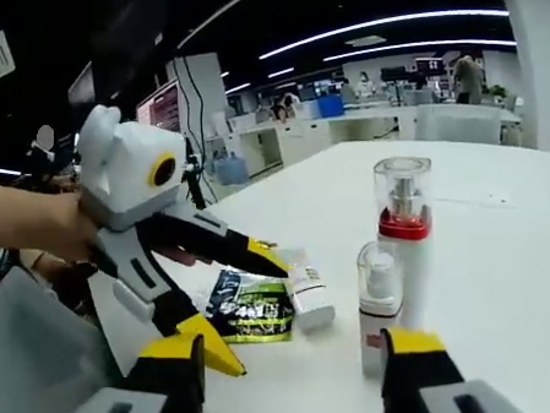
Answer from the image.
The camera is separated from the surface at (x=194, y=69) by 430.4 centimetres.
Of the surface at (x=455, y=178) and the surface at (x=409, y=12), the lower depth value goes to the surface at (x=455, y=178).
The surface at (x=336, y=114) sits 288.8 centimetres from the camera.
Along the camera's viewing axis, the surface at (x=446, y=275) is 25.8 centimetres out.
In this image, the depth of the surface at (x=275, y=352) is roughly 23.1 centimetres.
The depth of the surface at (x=392, y=146) is 93.5 centimetres.
Measured in 3D, the distance from the surface at (x=455, y=178) to the surface at (x=446, y=275) is 37.7 centimetres.
